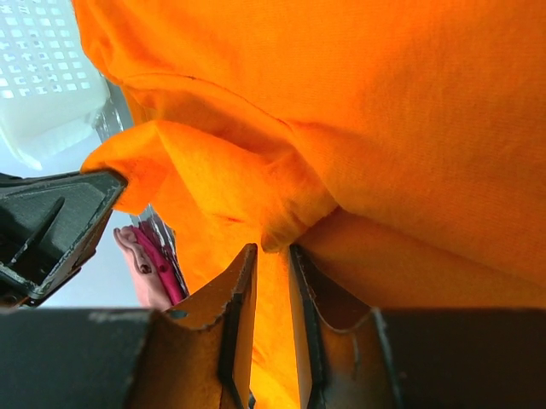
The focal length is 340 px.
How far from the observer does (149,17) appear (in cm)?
15.8

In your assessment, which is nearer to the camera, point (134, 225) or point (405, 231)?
point (405, 231)

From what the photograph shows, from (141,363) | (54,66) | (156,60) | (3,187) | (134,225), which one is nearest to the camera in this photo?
(141,363)

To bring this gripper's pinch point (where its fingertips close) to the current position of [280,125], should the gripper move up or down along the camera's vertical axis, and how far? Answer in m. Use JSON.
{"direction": "up", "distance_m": 0.049}

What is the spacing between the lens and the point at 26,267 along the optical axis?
0.639ft

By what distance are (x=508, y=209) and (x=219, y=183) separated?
10.5 centimetres

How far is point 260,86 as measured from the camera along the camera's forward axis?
11.9 centimetres

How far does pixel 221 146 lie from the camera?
5.51 inches

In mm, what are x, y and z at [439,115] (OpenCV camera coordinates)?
(35, -20, 70)

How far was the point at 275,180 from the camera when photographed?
0.401 feet

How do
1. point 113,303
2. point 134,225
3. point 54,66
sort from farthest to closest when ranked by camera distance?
point 113,303, point 134,225, point 54,66

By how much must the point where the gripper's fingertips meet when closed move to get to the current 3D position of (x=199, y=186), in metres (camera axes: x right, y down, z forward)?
(-0.034, -0.029, 0.004)

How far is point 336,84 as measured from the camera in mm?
90

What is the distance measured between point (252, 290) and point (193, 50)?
104 millimetres

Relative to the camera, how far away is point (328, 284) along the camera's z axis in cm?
9.6

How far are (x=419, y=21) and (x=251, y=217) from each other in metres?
0.096

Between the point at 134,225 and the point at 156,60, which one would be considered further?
the point at 134,225

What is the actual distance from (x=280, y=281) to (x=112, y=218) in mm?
594

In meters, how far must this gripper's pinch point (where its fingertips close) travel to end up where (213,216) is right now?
0.039

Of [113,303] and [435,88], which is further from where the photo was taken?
[113,303]

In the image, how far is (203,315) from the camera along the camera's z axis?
0.072 m

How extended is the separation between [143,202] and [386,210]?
0.176 metres

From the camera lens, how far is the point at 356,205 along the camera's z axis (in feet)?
0.309

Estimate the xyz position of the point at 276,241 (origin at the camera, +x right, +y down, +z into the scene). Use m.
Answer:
(0.000, 0.014, 0.143)

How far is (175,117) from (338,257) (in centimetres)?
12.9

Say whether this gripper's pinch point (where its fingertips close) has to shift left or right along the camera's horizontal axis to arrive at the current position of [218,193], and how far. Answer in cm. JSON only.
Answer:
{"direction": "left", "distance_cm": 2.4}

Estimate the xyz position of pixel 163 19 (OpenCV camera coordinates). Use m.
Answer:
(-0.052, -0.087, 0.151)
